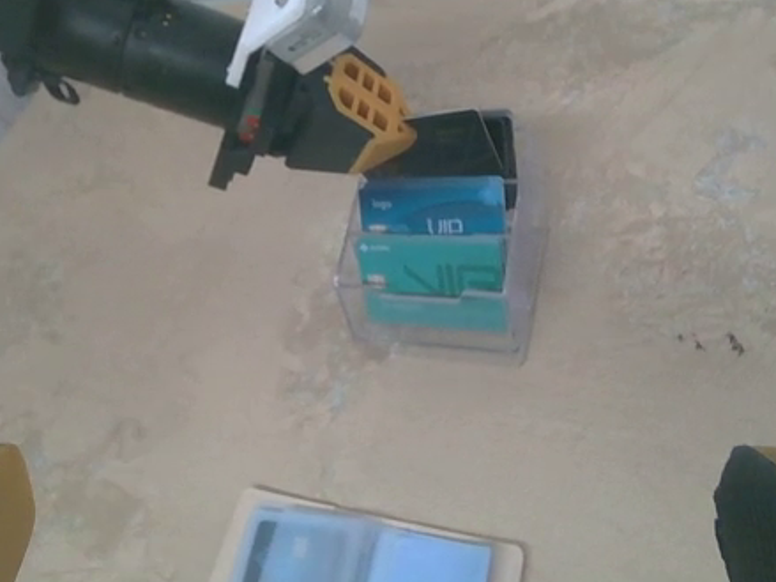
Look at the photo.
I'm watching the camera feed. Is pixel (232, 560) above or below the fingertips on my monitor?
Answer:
below
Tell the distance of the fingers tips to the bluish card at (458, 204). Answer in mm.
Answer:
307 millimetres
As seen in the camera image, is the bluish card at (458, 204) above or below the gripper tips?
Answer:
above
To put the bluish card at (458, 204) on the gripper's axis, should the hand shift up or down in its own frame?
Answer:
down
